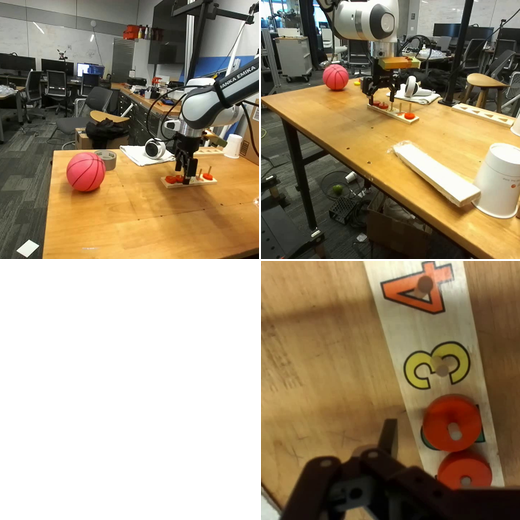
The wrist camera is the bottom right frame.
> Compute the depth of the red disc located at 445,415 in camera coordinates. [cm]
16.8cm
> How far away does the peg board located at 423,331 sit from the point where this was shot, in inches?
6.5in
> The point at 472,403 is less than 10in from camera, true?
yes
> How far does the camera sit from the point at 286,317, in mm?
171mm
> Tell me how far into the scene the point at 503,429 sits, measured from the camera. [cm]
18.2cm
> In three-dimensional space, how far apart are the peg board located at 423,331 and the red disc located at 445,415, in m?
0.056m
